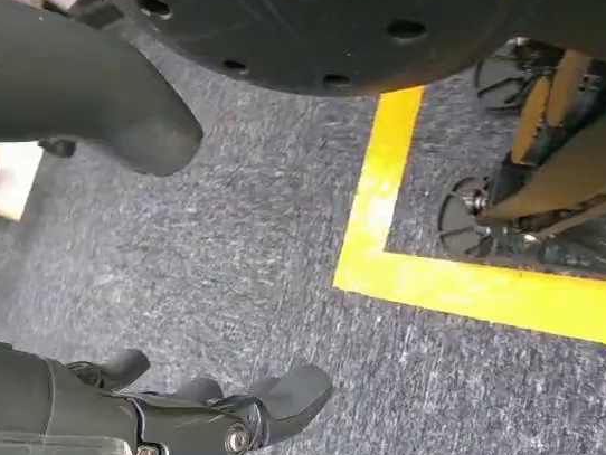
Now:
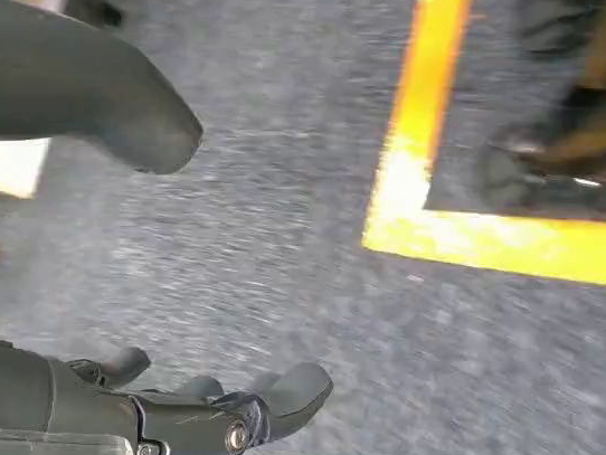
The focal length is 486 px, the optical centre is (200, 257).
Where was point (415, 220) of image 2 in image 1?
[380, 262]
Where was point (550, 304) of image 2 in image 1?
[502, 350]
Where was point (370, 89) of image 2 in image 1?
[343, 134]
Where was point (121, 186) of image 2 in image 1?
[107, 213]
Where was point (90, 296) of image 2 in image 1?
[72, 321]
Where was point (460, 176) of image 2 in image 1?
[422, 221]
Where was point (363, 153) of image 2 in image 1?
[335, 195]
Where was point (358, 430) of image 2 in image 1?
out of view
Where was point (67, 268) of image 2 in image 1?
[52, 292]
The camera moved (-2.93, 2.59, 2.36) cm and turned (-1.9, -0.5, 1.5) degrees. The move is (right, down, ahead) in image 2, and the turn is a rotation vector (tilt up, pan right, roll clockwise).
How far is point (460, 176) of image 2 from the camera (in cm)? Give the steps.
Same point in image 1: (422, 221)
Lens distortion: small
Corrected for the turn = (422, 221) rotated by (1.9, 0.5, -1.5) degrees = (427, 199)
Disparity in x = 427 - 460 = -33 px
Pixels from centre = 427 - 200 = 227 px
Depth = (focal length · move right - pixels from centre · move ahead) / disparity = (486 · (-2.93) - 227 · 2.36) / (-33) = (-1423.98 - 535.72) / (-33) = -1959.7 / (-33) = 59.4 cm
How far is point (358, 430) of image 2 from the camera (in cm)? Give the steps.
Same point in image 1: out of view, so can't triangulate
Depth ≈ 60.3 cm
